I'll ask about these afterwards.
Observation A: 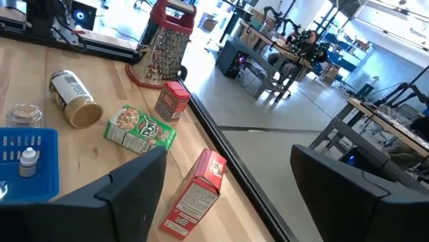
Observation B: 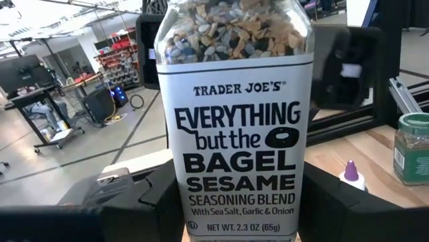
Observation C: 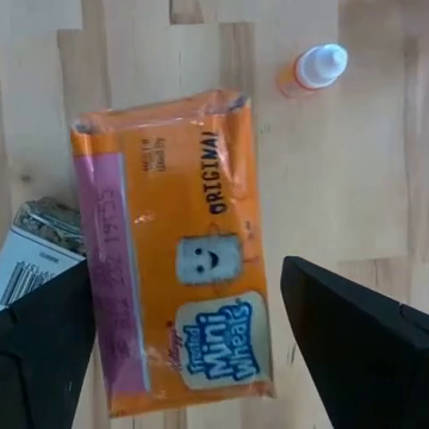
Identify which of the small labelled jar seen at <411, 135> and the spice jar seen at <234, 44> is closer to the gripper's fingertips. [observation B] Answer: spice jar
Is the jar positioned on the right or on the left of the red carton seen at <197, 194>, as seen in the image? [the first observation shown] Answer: left
